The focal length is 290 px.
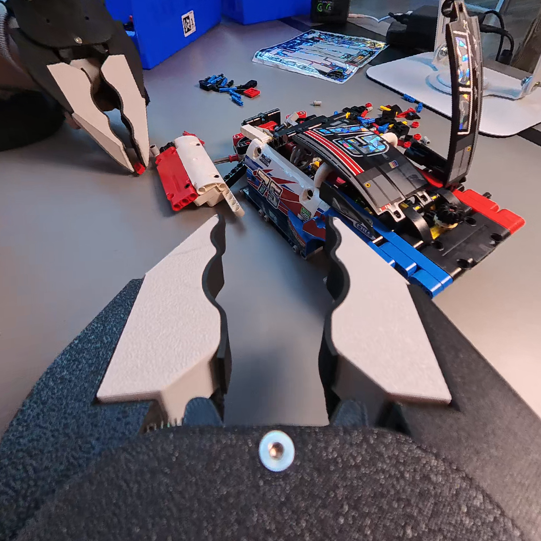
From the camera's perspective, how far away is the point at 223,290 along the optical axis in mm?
208

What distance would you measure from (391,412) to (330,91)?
421 mm

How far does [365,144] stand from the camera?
18.5 centimetres

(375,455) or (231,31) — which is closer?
(375,455)

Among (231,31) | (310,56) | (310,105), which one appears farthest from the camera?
(231,31)

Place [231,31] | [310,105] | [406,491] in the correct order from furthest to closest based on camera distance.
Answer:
1. [231,31]
2. [310,105]
3. [406,491]

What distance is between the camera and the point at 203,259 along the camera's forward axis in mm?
102

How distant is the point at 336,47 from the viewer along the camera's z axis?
0.472m

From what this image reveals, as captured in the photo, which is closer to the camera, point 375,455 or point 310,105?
point 375,455

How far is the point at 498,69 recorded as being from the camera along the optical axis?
409 mm

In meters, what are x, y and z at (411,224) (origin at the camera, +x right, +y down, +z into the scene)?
(0.081, -0.027, 0.165)

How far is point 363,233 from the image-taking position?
16.8 centimetres

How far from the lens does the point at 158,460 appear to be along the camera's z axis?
5.2 centimetres

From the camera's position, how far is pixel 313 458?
52 mm

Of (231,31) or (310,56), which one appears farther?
(231,31)

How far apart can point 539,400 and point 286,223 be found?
183 millimetres

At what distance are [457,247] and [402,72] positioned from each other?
37.9 centimetres

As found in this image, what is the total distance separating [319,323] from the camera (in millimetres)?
191

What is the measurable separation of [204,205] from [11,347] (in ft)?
0.525

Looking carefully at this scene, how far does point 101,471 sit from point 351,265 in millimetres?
81

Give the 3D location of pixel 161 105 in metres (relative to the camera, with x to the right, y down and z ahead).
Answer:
(-0.142, -0.218, 0.370)

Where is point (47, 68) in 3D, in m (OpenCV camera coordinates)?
(-0.187, -0.171, 0.238)

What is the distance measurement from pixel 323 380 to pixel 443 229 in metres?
0.111
